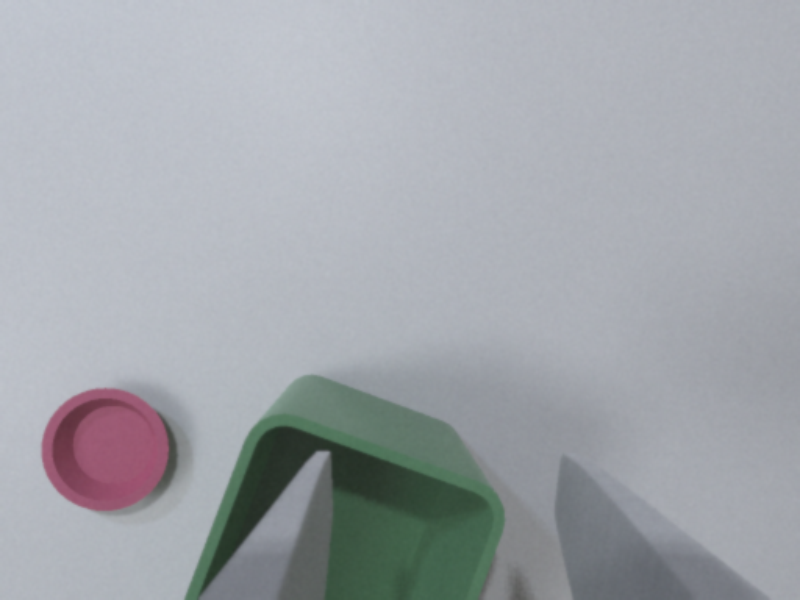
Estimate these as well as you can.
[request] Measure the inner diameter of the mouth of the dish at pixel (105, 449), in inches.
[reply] 1.7 inches
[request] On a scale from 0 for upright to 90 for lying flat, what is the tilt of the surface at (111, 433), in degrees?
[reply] 90°
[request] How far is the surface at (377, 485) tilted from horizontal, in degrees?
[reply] 0°
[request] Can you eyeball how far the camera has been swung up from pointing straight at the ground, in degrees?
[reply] 3°
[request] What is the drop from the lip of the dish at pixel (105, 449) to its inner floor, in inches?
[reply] 0.3 inches
